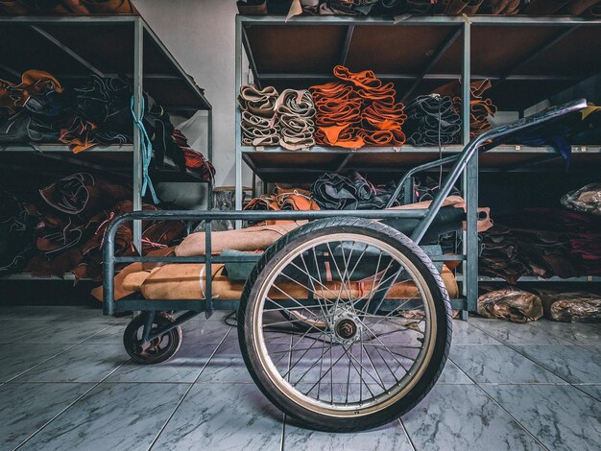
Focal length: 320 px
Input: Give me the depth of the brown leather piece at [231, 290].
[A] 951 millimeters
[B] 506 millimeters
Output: A
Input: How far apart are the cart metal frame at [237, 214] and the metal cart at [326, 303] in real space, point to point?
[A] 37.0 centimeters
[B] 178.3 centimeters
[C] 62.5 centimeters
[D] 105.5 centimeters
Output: A
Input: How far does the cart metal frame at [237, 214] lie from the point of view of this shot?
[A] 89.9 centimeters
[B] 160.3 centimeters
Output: A
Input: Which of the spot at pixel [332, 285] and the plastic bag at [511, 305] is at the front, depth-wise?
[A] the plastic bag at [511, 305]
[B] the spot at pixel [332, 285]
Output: B
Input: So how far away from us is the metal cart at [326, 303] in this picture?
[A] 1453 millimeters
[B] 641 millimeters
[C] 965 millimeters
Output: C
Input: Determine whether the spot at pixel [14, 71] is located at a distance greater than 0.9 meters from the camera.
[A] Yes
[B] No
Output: A
